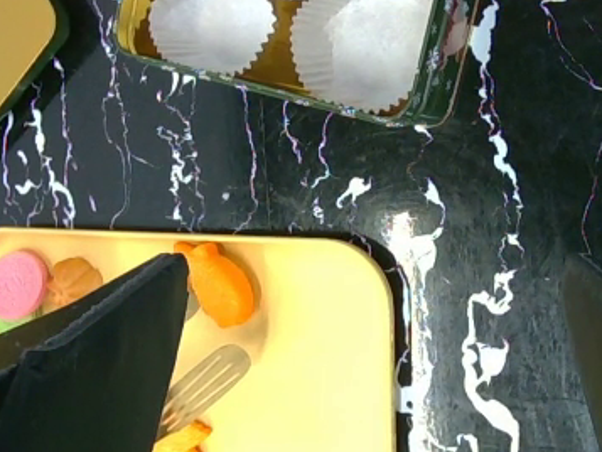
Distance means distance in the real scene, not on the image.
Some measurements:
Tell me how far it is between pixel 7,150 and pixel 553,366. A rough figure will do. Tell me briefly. 15 inches or so.
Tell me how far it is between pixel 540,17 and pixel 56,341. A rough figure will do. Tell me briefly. 10 inches or so.
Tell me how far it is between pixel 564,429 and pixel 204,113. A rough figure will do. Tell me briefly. 10 inches or so.
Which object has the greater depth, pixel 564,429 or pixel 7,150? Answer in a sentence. It would be pixel 7,150.
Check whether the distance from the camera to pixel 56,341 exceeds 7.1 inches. no
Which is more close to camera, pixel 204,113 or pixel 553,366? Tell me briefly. Going with pixel 553,366.
